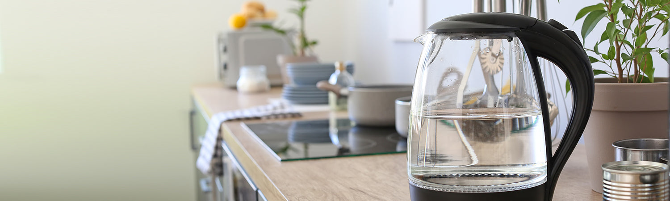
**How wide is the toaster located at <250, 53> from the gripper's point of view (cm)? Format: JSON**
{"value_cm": 25.7}

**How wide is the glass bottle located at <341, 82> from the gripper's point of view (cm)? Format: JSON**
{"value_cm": 6.4}

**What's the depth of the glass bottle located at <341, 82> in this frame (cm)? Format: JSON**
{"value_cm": 259.8}

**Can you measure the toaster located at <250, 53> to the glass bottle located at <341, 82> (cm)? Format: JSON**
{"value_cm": 91.9}

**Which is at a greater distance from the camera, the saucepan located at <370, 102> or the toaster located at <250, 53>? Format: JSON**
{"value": "toaster"}

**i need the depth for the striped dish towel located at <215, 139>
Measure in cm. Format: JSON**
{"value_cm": 225.1}

